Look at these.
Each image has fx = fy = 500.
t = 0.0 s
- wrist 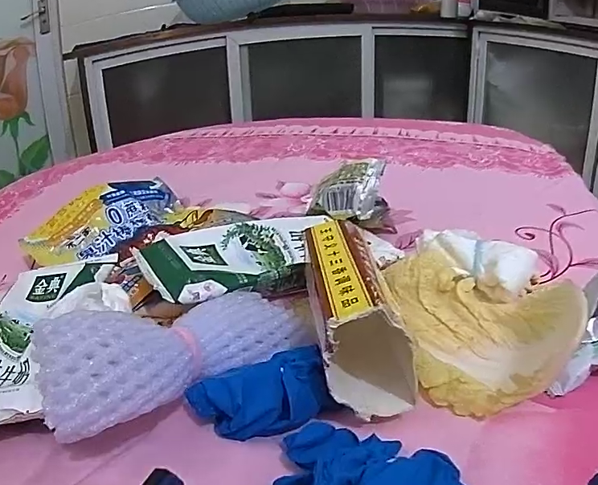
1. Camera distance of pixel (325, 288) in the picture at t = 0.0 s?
220 mm.
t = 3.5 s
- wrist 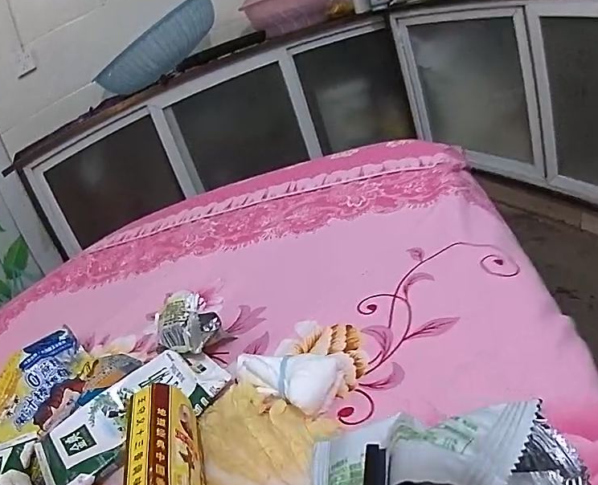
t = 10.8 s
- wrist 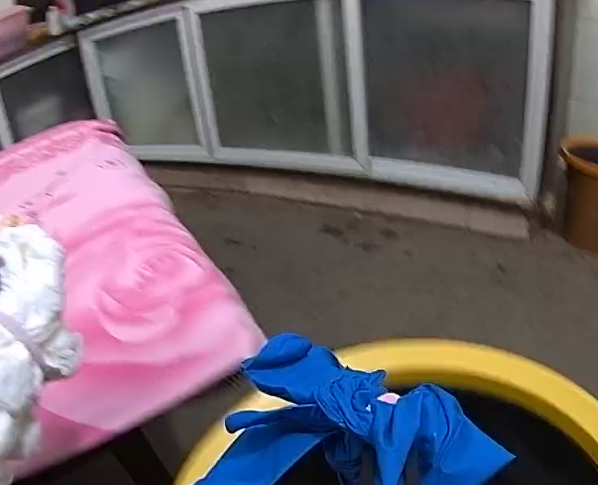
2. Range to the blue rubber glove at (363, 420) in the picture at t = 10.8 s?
119 mm.
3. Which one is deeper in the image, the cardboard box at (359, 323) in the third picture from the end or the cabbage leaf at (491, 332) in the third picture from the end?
The cabbage leaf.
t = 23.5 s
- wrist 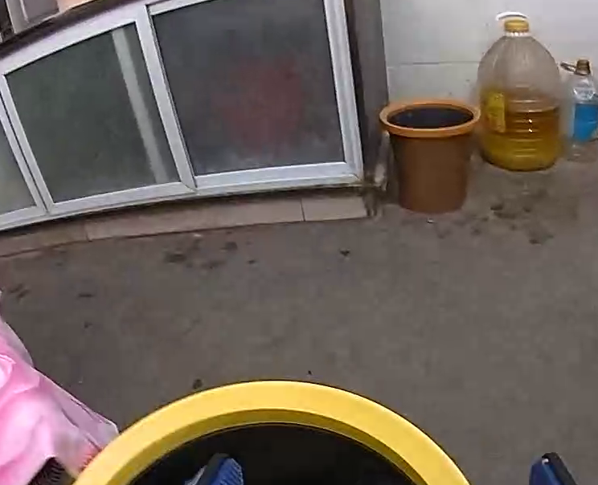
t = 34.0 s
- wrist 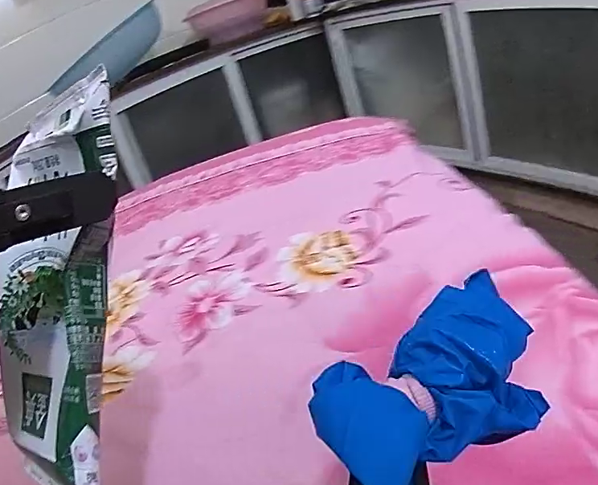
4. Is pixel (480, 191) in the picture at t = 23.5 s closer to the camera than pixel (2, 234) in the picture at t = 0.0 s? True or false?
False.
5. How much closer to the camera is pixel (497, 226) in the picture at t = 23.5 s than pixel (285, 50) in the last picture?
645 mm.
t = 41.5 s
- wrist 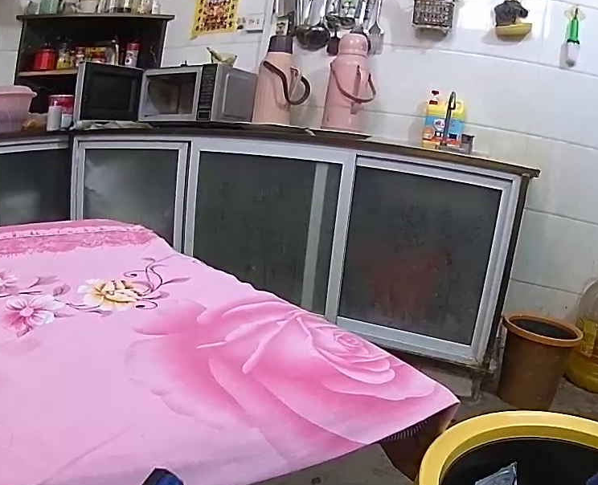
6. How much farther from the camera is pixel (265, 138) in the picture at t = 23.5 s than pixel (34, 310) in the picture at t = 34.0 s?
1112 mm.
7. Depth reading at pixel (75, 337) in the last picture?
425 mm.
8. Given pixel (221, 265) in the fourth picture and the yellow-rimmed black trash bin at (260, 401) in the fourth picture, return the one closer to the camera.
The yellow-rimmed black trash bin at (260, 401) in the fourth picture.
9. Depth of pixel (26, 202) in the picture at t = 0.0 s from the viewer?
567 mm.
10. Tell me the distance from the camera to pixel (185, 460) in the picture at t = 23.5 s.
307 mm.
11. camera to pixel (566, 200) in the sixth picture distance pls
1727 mm.
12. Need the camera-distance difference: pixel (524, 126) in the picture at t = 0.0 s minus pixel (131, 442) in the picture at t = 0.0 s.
1397 mm.
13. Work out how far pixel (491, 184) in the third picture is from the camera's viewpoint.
1237 mm.
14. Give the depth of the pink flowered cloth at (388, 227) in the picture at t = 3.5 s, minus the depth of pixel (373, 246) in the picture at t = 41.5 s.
-972 mm.
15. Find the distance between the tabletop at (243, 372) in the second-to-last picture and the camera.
343 mm.
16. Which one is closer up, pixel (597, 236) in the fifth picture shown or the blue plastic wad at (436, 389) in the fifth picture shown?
The blue plastic wad at (436, 389) in the fifth picture shown.
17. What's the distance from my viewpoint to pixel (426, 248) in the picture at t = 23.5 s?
1210 mm.
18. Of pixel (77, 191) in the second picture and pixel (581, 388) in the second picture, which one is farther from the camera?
Pixel (77, 191) in the second picture.
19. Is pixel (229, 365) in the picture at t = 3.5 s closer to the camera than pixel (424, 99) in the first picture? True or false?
True.
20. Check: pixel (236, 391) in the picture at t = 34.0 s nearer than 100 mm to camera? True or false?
False.
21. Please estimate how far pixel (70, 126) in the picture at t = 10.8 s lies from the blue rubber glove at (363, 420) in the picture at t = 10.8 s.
961 mm.
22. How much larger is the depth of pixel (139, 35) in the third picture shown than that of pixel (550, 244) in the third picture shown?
443 mm.
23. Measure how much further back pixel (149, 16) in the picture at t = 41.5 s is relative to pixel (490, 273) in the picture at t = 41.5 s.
954 mm.
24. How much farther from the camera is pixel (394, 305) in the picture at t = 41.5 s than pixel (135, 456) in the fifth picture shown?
1218 mm.
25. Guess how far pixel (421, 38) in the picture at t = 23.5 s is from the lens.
1555 mm.
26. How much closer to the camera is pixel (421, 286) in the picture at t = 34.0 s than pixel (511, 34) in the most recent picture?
1359 mm.
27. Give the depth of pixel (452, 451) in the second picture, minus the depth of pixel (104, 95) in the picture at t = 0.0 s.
-1310 mm.
